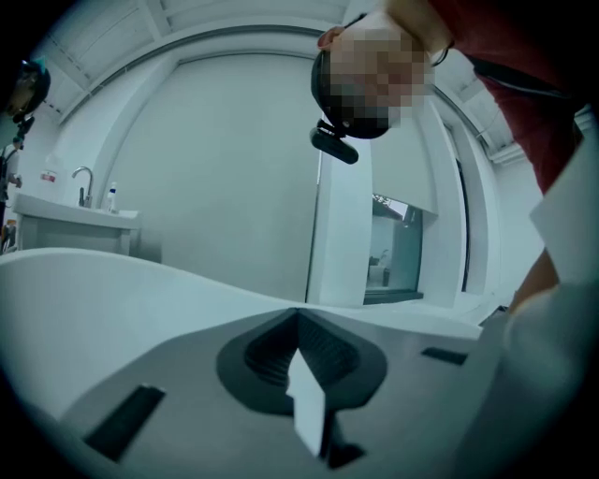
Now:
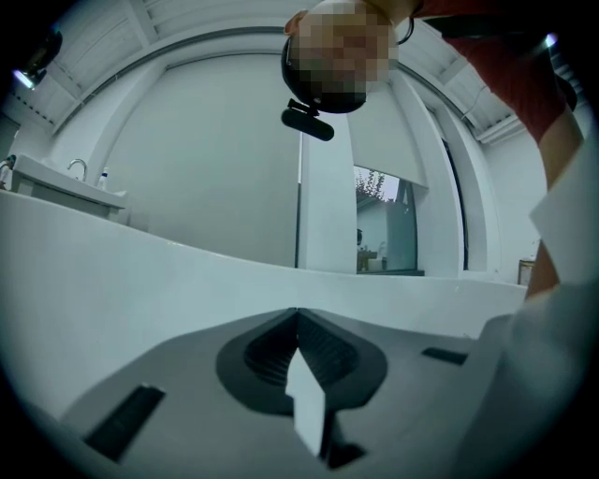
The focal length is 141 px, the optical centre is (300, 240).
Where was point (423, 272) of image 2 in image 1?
[422, 295]
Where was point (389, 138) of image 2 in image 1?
[406, 160]
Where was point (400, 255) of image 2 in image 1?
[402, 273]
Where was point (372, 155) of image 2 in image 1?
[389, 179]
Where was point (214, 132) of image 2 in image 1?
[230, 146]
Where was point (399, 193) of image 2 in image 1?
[408, 212]
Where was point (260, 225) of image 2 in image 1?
[279, 251]
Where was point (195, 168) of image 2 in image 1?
[211, 187]
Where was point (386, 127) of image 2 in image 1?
[404, 147]
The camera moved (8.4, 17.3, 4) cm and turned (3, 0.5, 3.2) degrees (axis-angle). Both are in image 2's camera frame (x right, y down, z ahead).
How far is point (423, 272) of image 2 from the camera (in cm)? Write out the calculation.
Same point in image 1: (422, 295)
Lens distortion: too large to triangulate
Estimated depth ≈ 92.8 cm
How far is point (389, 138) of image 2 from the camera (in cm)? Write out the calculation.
Same point in image 1: (406, 160)
Lens distortion: too large to triangulate
Estimated depth ≈ 85.4 cm
